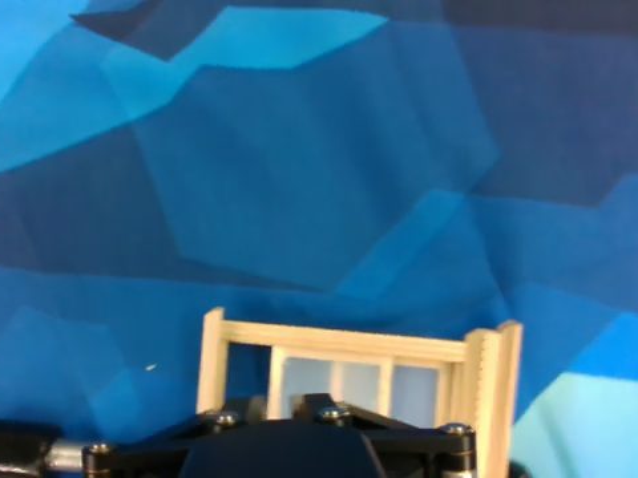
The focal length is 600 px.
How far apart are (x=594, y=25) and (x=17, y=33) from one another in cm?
28.0

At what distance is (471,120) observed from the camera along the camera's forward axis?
0.298 meters

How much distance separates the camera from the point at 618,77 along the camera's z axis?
298 millimetres

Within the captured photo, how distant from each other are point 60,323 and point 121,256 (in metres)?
0.047

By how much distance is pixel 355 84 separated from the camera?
0.296m

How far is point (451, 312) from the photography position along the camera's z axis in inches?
11.96

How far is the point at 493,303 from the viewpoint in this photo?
304 mm

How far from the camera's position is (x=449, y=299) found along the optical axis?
0.303 m

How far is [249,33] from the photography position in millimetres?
294

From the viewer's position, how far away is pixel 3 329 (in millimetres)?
301

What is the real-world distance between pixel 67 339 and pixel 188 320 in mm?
63

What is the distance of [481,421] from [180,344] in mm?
152

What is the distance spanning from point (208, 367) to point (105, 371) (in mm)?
59

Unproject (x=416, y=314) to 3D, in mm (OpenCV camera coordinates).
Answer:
(49, 38, 304)

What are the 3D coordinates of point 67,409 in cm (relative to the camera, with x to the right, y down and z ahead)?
(-13.0, 8.8, 30.4)

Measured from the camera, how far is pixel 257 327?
11.54 inches

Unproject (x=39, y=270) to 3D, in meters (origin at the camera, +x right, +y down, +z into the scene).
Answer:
(-0.142, 0.016, 0.299)

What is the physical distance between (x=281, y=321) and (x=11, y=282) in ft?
0.457
